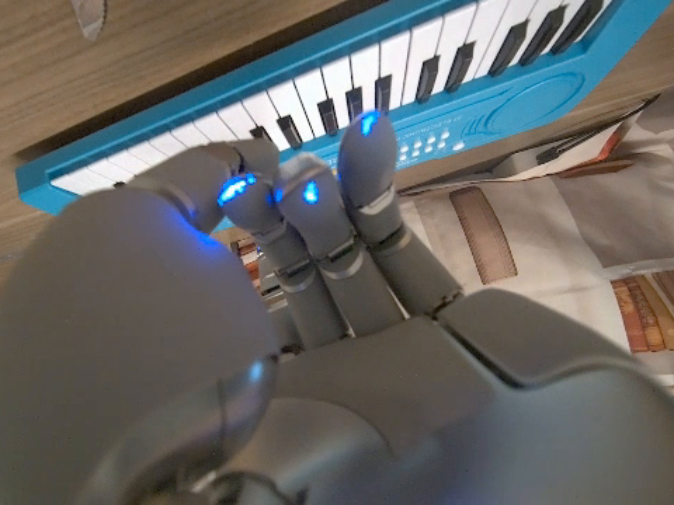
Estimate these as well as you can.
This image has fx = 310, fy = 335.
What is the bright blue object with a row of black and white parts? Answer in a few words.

A toy piano keyboard

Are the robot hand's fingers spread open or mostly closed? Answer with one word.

Closed

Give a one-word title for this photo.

Pianist

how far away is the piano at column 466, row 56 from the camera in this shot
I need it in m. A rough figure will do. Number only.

0.20

